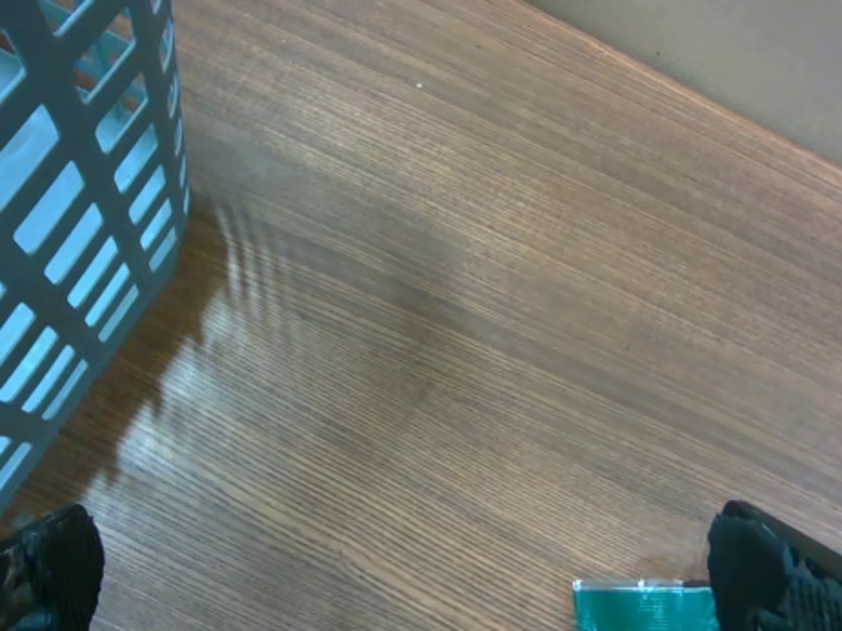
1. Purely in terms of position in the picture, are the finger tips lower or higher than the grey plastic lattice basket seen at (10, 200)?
lower
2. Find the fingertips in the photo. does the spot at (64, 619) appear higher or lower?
lower
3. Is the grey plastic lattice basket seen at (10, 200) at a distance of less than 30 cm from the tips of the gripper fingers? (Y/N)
Y
